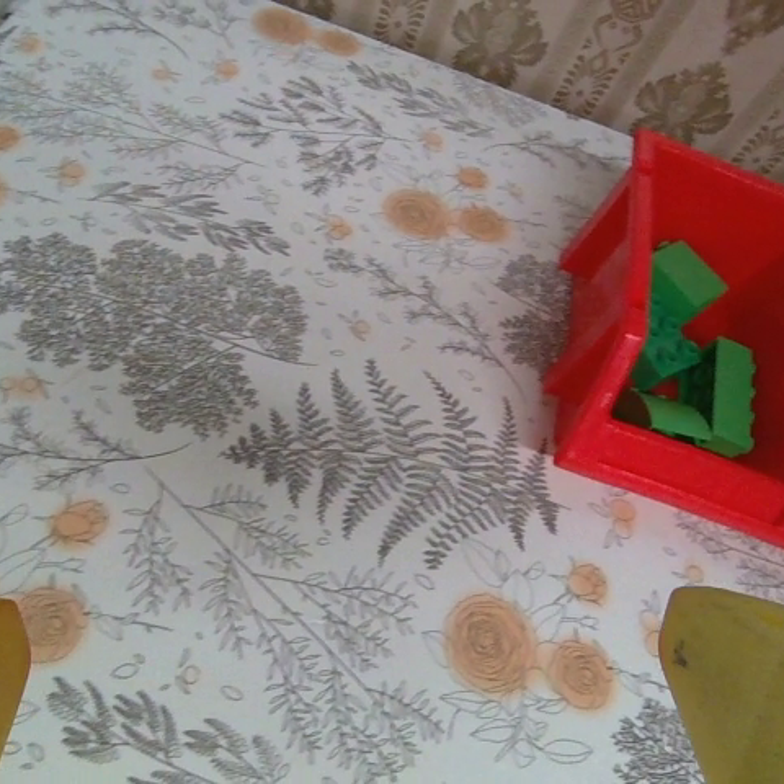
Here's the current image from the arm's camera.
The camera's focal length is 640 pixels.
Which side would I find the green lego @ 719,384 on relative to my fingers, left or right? right
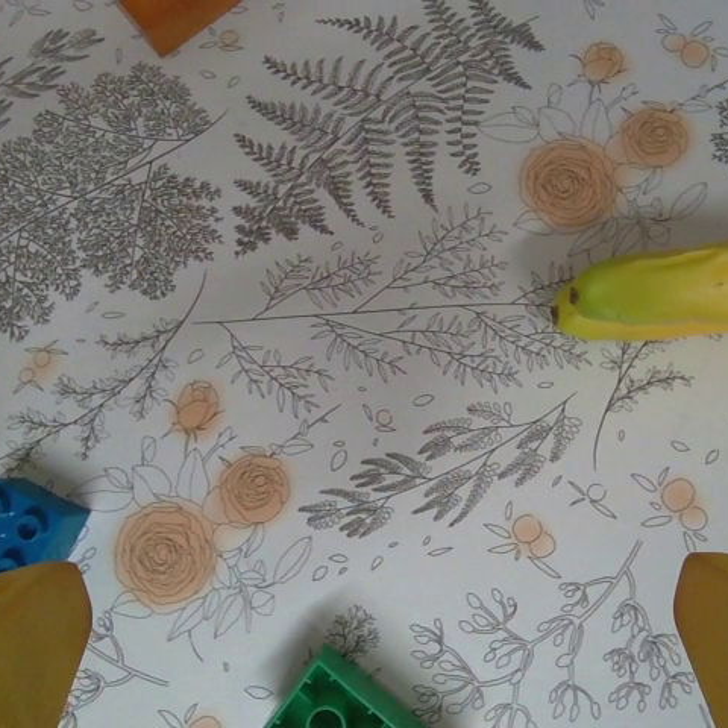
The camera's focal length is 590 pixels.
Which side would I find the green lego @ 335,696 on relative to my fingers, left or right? left
